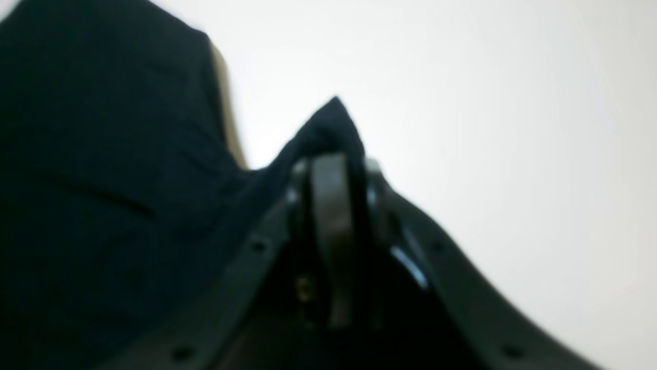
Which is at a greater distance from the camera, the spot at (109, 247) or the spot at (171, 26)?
spot at (171, 26)
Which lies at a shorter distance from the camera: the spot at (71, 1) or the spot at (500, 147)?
spot at (500, 147)
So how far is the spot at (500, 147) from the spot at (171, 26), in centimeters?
31.8
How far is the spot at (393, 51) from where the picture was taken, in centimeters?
34.7
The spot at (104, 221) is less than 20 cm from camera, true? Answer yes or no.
no
